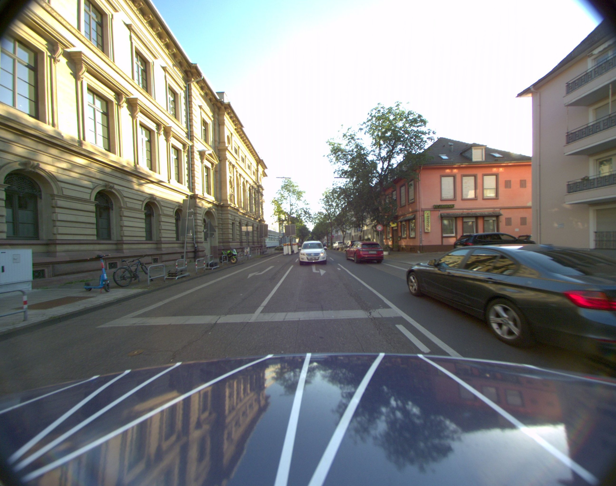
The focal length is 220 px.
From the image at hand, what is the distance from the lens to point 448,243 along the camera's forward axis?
20.8 meters

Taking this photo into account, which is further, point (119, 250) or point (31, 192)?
point (119, 250)

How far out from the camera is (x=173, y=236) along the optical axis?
15.8 metres

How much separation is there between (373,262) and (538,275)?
1075 cm

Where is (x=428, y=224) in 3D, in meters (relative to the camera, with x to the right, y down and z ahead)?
(11.28, -1.95, 20.52)

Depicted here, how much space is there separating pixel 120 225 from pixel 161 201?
3.77 m

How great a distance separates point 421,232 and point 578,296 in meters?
19.9

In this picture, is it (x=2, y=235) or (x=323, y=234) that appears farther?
(x=323, y=234)

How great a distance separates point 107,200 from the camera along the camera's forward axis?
1123cm

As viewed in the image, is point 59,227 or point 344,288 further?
point 59,227

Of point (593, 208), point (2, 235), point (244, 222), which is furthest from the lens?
point (244, 222)

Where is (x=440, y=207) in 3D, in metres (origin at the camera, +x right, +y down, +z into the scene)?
(12.45, -3.59, 20.56)

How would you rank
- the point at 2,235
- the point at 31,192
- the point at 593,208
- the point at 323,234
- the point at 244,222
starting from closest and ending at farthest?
the point at 2,235 → the point at 31,192 → the point at 593,208 → the point at 244,222 → the point at 323,234

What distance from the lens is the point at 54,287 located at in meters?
8.28

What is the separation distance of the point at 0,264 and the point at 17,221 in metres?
2.39

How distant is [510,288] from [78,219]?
1455cm

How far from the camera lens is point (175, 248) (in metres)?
16.0

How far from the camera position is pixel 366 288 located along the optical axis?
7429mm

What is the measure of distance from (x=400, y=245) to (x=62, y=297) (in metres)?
25.8

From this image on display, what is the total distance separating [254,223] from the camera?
34.3 meters

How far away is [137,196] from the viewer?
1265 cm

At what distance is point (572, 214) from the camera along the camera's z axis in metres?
12.5

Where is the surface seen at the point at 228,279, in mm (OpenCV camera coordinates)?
(-3872, 1660, 10448)
